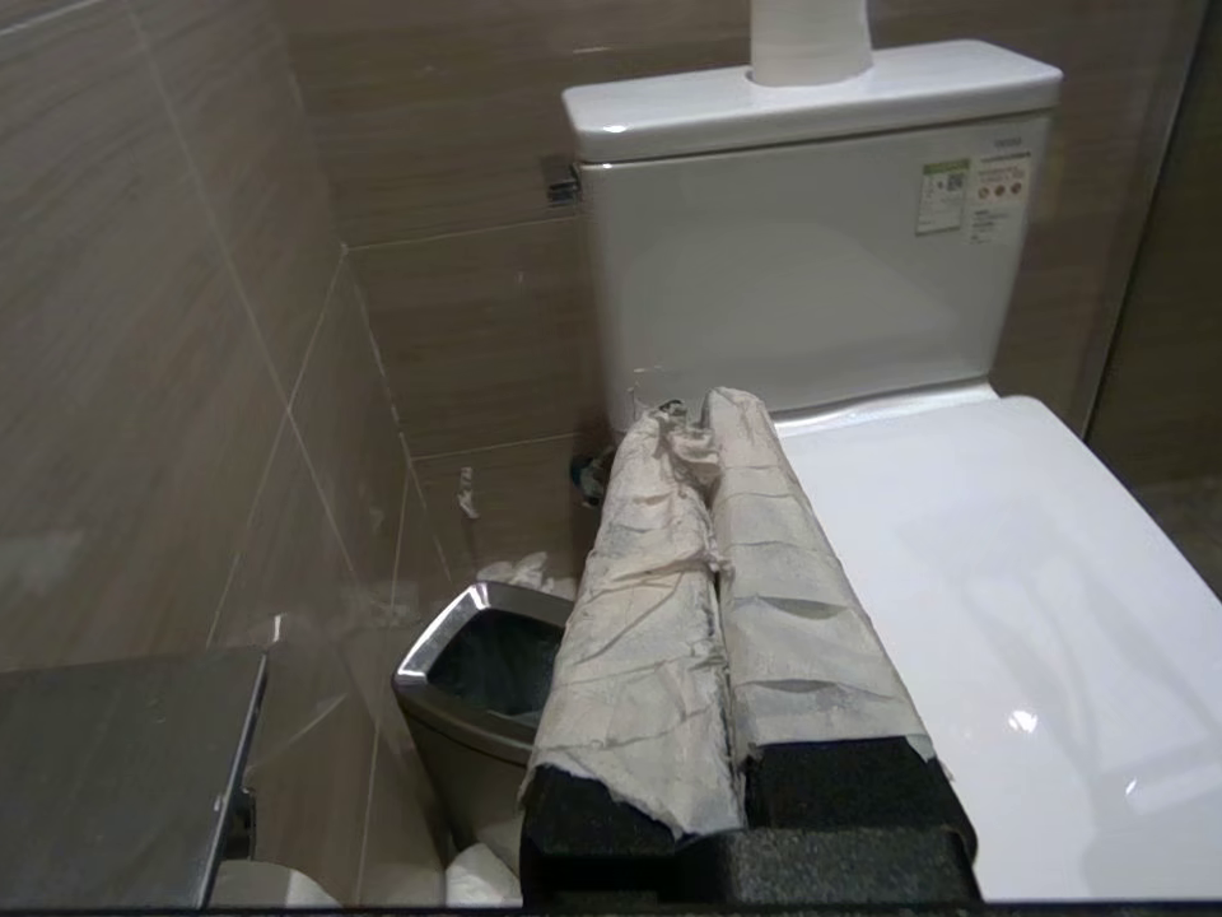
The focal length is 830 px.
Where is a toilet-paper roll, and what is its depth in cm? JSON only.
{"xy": [825, 49], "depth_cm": 72.5}
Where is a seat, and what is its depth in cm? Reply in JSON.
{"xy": [1068, 651], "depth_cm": 57.2}
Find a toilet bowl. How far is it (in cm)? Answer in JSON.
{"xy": [808, 212], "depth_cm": 73.4}
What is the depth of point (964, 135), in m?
0.711
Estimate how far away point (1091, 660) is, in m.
0.565
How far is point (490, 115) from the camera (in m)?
0.897
